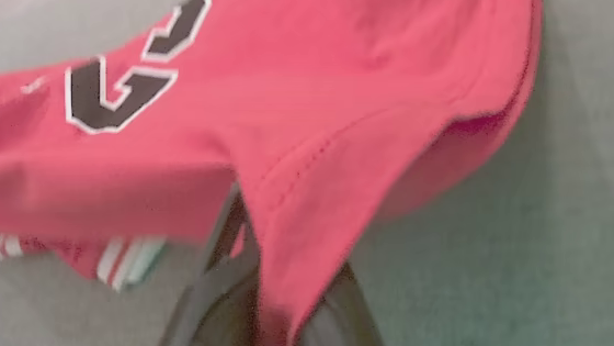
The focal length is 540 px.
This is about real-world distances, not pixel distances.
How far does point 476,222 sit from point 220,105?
0.311 ft

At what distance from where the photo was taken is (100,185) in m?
0.194

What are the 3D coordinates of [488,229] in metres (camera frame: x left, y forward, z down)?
(-0.056, 0.172, 0.017)

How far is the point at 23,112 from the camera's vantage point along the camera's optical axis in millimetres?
277

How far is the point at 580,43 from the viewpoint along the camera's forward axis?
0.627ft

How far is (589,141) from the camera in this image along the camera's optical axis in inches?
6.78

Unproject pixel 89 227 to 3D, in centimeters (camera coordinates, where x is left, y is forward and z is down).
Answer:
(8.8, 21.3, 2.2)

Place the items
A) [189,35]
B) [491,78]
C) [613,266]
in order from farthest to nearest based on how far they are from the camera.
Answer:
[189,35] → [491,78] → [613,266]

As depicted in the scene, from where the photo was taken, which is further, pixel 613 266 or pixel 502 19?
pixel 502 19

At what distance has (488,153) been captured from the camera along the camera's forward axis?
0.532 ft

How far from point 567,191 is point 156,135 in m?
0.137

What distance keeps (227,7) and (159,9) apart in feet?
0.419

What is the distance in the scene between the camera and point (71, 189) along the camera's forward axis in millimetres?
201

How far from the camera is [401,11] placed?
20.9cm

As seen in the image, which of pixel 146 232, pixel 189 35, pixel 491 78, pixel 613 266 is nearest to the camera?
pixel 613 266

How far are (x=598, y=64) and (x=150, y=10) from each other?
0.886 ft

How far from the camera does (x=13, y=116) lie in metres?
0.279

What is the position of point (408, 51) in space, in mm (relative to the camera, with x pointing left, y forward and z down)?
(-37, 198, -44)

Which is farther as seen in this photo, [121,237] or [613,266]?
[121,237]

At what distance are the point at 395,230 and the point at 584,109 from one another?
72 mm

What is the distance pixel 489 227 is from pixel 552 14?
8.8cm

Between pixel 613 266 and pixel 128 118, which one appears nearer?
pixel 613 266

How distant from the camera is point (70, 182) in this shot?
0.661 ft
